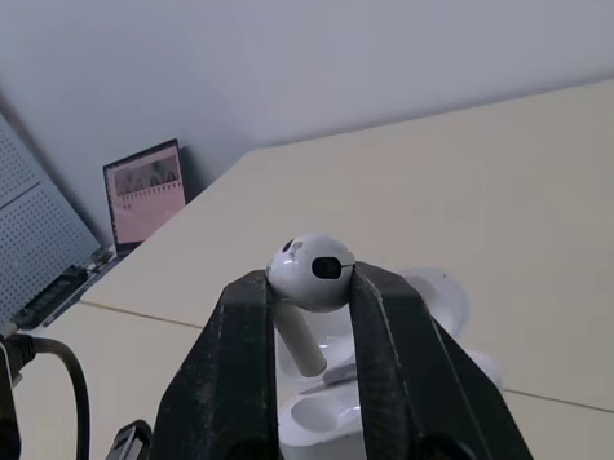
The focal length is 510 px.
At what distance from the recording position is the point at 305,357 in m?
0.107

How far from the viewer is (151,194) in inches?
42.08

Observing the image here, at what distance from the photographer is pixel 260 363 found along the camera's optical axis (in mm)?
67

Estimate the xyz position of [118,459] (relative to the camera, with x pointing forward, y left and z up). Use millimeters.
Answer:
(158, 61, -74)

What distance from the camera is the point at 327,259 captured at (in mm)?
95

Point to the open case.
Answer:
(349, 432)

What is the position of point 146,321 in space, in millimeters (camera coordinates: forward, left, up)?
(553, 179, -102)

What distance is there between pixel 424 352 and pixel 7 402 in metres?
0.133

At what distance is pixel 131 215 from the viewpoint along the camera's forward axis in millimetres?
1140

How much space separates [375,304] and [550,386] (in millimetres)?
231

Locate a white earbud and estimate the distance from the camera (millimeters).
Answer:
[312,274], 93 millimeters

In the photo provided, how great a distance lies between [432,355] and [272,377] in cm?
2.2

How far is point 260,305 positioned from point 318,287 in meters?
0.018

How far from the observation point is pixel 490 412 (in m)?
0.064

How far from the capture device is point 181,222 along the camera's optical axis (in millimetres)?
767

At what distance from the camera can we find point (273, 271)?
96 mm
